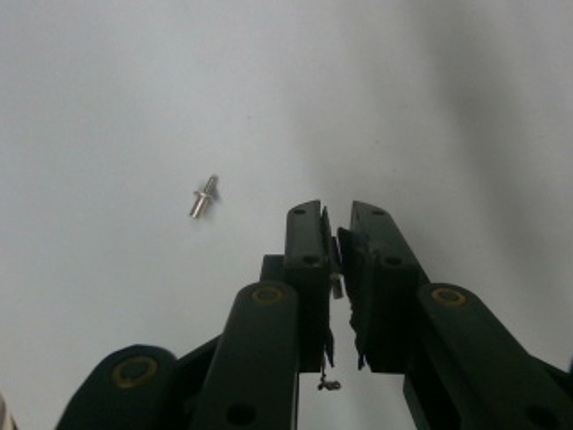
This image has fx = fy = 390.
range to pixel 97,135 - 16.8 cm
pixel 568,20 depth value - 15.4 cm
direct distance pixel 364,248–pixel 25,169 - 15.8 cm
